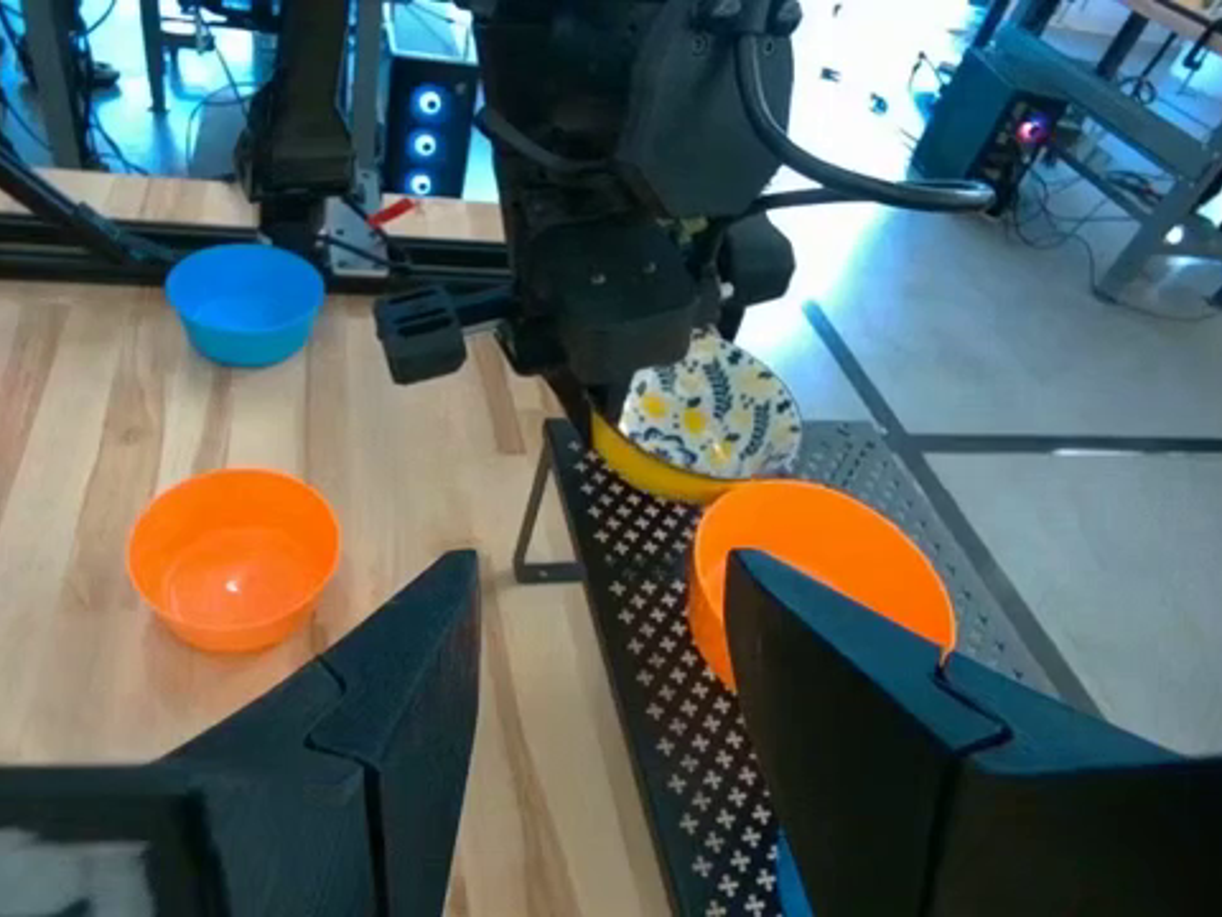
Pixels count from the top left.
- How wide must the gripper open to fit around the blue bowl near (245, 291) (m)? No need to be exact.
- roughly 0.11 m
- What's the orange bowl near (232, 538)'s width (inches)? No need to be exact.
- roughly 5 in
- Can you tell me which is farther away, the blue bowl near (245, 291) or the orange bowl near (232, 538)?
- the blue bowl
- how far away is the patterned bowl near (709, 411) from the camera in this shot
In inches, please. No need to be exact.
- roughly 18 in
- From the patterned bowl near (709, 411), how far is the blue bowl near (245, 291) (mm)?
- roughly 427 mm
